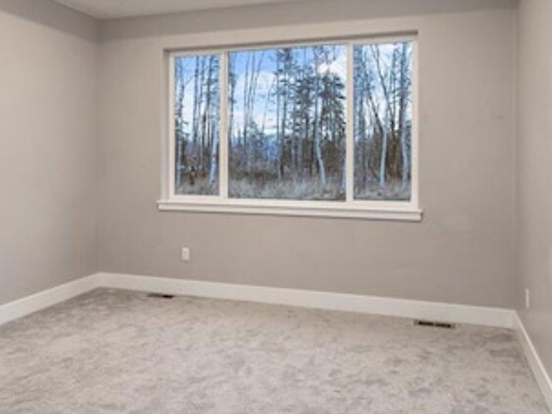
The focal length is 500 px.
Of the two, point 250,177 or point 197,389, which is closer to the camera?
point 197,389

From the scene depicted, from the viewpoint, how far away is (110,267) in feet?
15.8

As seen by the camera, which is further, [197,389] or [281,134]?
[281,134]

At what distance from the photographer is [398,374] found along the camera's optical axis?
3.01m

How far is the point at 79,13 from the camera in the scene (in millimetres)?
4376

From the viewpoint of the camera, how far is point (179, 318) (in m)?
3.96

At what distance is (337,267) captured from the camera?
421 cm

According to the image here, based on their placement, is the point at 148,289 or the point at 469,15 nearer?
the point at 469,15

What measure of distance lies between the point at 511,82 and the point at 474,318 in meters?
1.76

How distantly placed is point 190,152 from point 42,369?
2329 mm

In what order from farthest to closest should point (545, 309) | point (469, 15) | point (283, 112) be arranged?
point (283, 112), point (469, 15), point (545, 309)

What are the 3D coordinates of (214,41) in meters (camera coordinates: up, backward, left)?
(1.48, -4.34, 0.56)

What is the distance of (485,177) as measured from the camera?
382 cm

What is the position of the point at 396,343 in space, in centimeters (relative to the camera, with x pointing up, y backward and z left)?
(-90, -349, -79)

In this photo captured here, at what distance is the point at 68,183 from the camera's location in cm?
441

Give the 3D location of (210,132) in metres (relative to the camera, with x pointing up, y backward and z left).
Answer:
(0.71, -4.68, 0.63)

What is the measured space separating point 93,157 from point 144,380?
8.27 ft

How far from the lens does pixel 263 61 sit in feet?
14.7

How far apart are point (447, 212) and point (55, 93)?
336cm

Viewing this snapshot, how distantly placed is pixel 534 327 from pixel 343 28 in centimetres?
255

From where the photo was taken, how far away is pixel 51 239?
13.9ft

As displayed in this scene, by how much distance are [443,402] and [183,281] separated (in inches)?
101

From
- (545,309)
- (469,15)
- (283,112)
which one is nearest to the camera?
(545,309)
